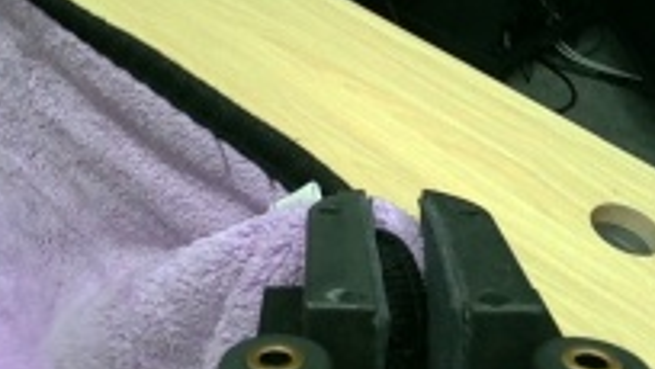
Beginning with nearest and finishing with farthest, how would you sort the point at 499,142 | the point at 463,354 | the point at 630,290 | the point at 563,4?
the point at 463,354 < the point at 630,290 < the point at 499,142 < the point at 563,4

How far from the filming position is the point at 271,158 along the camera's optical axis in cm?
14.6

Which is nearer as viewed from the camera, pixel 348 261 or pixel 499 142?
pixel 348 261

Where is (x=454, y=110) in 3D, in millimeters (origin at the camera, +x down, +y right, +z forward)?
(-57, 98, 541)

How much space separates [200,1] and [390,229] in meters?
0.552

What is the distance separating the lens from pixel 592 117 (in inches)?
77.85

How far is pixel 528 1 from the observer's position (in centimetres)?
192.4

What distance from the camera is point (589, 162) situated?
0.514 m

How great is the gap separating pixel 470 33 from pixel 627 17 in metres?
0.499

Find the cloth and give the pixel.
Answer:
(11,229)

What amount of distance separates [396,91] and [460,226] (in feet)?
1.521

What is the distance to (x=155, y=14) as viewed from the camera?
590 millimetres

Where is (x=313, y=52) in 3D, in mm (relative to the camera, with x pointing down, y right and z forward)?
(-108, -12, 578)

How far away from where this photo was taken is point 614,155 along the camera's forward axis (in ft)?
1.728

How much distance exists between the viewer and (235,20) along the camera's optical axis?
600 millimetres

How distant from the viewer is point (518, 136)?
52.8 centimetres

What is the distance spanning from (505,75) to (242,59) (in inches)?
63.96

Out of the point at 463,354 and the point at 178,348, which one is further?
the point at 178,348
